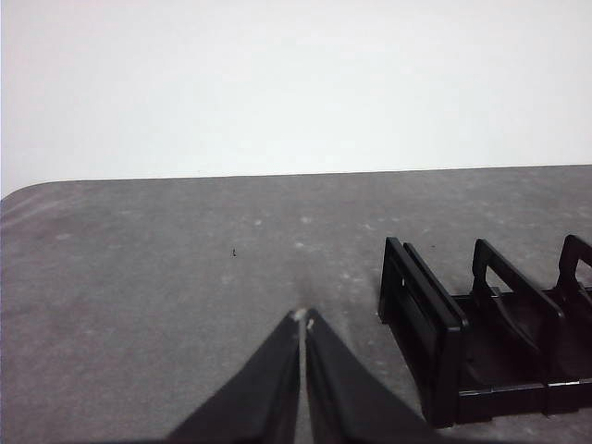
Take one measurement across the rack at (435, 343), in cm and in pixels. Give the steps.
Real span ≈ 13.4 cm
Opposite edges: (484, 239), (486, 419)
Span in the image = √((486 - 484)² + (419 - 239)²) = 180 px
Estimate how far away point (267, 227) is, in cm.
54.8
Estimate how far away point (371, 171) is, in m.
0.765
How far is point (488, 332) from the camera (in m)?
0.348
